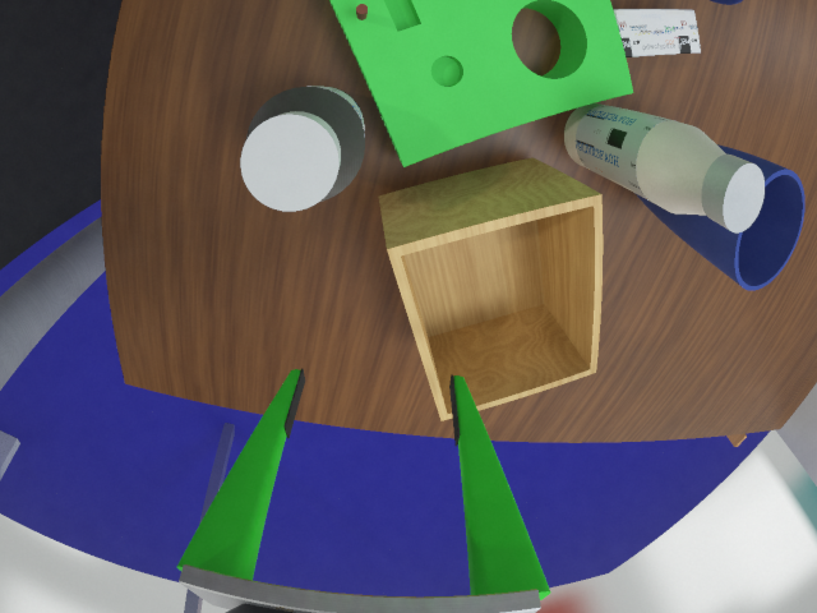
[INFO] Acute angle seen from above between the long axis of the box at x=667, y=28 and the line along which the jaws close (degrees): 19 deg
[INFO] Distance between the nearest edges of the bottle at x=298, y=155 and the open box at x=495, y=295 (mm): 30 mm
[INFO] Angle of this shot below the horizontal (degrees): 57 deg
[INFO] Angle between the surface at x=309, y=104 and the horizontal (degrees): 65 deg
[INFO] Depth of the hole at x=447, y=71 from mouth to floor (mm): 8 mm
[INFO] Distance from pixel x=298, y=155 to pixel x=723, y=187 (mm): 151 mm
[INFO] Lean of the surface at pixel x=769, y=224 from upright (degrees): 1 deg
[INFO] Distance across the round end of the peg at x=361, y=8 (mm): 5 mm
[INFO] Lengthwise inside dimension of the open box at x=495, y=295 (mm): 104 mm
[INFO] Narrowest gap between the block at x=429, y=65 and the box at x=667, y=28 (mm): 7 mm
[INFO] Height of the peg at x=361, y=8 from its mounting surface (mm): 17 mm
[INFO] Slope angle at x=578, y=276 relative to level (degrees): 90 deg
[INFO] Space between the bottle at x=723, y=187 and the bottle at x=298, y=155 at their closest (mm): 123 mm
